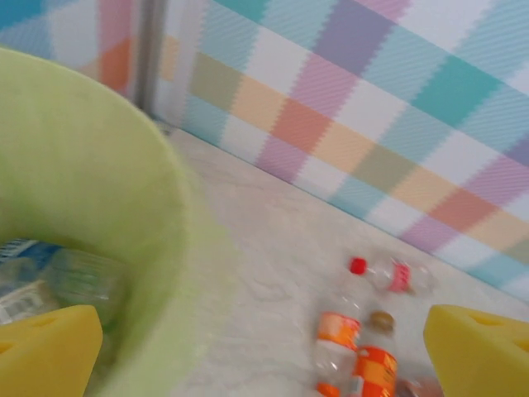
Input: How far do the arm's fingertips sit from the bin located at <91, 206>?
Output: 28.8 cm
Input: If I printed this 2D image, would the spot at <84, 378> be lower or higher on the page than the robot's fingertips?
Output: lower
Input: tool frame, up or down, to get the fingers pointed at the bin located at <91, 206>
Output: down
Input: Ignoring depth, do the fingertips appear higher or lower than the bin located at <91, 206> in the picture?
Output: lower
